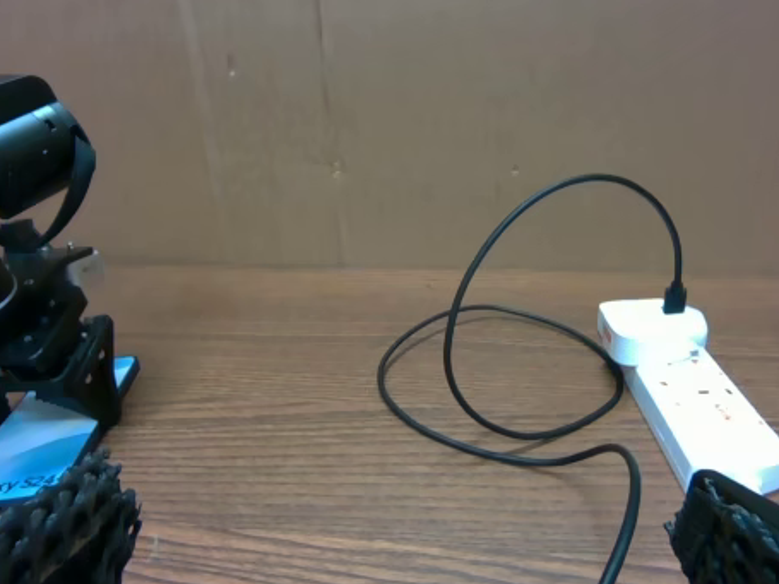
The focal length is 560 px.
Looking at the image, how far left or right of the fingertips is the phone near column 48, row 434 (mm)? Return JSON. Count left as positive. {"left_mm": 256}
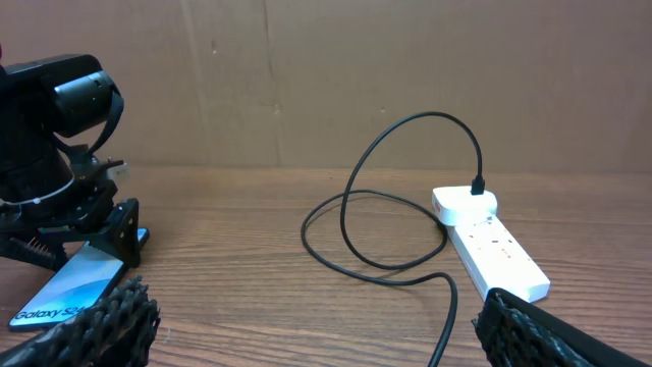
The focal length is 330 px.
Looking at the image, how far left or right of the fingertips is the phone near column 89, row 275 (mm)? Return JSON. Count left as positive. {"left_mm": 266}
